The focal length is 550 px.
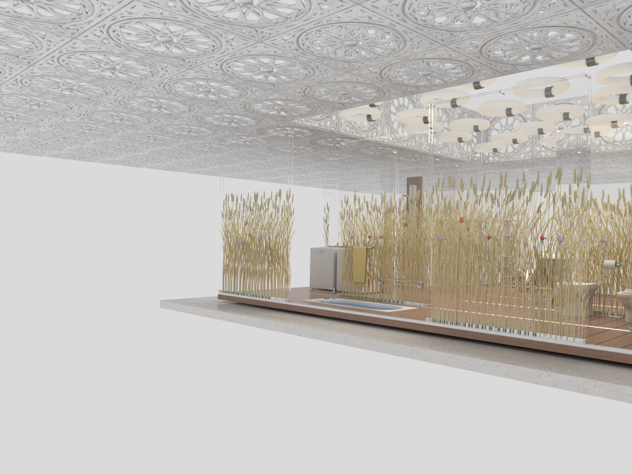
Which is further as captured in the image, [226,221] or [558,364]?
[226,221]

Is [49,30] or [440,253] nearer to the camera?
[49,30]

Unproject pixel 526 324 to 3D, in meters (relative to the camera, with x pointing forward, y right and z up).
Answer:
(5.65, 2.17, -0.91)

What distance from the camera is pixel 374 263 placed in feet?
28.5

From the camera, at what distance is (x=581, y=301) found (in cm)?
527

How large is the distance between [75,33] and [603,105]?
10067mm

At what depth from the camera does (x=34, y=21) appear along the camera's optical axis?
15.5 feet

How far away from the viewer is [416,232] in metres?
8.13

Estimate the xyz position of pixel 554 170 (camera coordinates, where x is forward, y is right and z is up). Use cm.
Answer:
(547, 238, 66)

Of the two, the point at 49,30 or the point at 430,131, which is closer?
the point at 49,30

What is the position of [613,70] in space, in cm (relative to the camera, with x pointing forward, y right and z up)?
(651, 354, 198)

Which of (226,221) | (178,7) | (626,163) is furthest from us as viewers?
(226,221)

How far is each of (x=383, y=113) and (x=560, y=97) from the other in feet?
16.7

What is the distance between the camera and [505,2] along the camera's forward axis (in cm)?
418

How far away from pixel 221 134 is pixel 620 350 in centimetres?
711

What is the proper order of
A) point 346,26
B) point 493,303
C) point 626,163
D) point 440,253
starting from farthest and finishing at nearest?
1. point 626,163
2. point 440,253
3. point 493,303
4. point 346,26

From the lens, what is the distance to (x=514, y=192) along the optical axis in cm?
576

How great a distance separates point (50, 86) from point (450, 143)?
4946 mm

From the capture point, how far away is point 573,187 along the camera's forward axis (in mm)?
5333

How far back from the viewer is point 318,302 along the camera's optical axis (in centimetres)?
832

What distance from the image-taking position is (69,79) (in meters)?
6.47

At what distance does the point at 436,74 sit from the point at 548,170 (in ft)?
5.22

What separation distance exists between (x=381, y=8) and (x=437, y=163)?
248 cm
